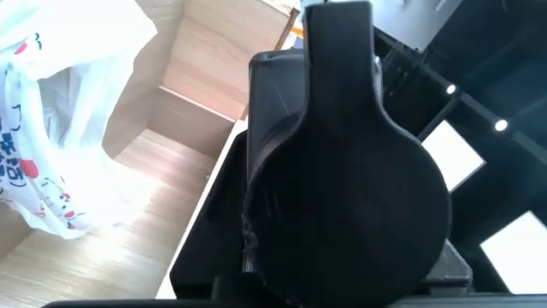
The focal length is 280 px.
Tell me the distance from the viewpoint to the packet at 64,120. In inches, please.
16.0 inches
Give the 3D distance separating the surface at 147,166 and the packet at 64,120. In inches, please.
13.8 inches
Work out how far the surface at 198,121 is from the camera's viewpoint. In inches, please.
32.3 inches
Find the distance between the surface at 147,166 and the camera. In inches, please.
29.4 inches
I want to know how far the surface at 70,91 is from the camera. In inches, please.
15.1 inches
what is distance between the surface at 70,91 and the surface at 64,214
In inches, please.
6.6 inches
